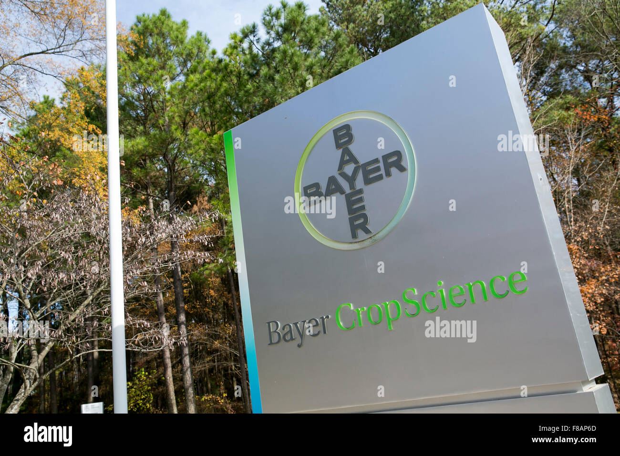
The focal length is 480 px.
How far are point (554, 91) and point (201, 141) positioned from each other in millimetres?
9799

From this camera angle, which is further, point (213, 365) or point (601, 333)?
point (213, 365)

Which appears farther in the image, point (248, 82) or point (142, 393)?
point (142, 393)

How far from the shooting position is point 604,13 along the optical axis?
474 inches

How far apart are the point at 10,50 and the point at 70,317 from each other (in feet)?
22.6

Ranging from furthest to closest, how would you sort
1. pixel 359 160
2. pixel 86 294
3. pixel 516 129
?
1. pixel 86 294
2. pixel 359 160
3. pixel 516 129

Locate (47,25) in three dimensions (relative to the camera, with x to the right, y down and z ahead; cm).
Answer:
(-590, -457, 1080)

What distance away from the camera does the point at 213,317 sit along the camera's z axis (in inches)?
626

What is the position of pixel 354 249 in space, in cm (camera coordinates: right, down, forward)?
(38, 18, 417)

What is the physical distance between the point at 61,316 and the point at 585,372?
309 inches

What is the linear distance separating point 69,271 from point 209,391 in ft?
31.7

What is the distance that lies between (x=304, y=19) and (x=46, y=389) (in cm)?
1636

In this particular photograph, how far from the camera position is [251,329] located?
4797 millimetres

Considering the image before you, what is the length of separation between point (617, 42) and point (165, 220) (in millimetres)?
11703

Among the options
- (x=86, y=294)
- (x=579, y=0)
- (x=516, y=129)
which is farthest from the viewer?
(x=579, y=0)

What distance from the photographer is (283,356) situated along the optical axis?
14.9ft

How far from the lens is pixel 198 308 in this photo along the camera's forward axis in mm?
16078

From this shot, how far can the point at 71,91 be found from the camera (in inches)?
480

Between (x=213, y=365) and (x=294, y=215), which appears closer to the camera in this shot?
(x=294, y=215)

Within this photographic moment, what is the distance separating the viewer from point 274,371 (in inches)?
180

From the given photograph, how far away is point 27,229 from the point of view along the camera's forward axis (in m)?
7.46

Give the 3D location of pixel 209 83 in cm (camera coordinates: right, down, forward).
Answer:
(-229, -331, 1096)

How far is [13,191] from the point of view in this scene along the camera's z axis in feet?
31.1
